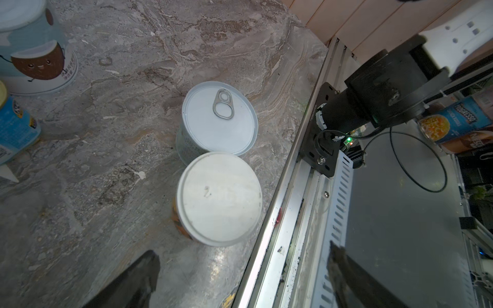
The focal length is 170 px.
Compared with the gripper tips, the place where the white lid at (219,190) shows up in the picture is higher.
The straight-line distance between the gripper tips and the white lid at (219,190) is 4.7 cm.
